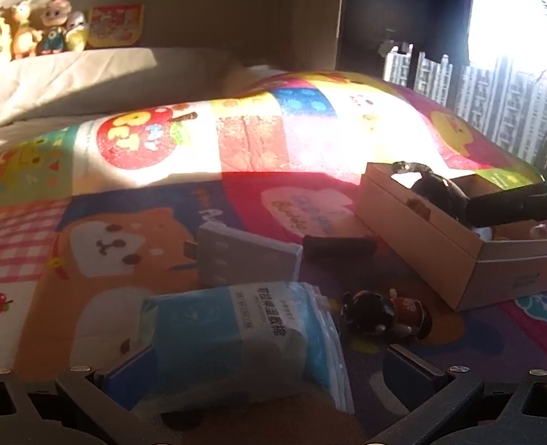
The range from the camera to the spot at column 78, row 248 is 30.5 centimeters.
The spot at column 384, row 256 and the spot at column 44, row 72 differ in depth, and the closer of them is the spot at column 384, row 256.
For the spot at column 175, row 64 versus the spot at column 10, row 386, the deeper object is the spot at column 175, row 64.
The depth at the spot at column 36, row 69 is 118.5 centimeters.
The distance from the camera to the spot at column 217, row 4 comes out to 142.9 centimeters.
The 3D distance between the spot at column 217, row 4 and the spot at column 44, row 72 comes to 80.1 centimeters.
